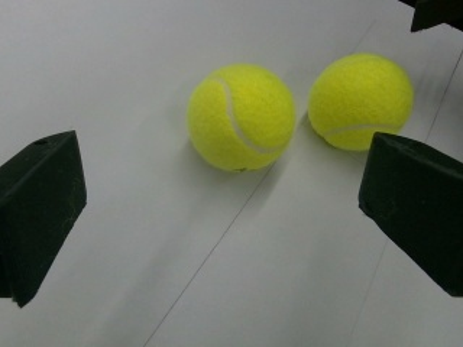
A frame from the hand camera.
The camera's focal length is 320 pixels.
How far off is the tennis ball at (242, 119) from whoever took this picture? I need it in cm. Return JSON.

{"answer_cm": 16.9}

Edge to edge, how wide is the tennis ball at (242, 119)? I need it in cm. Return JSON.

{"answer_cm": 6.1}

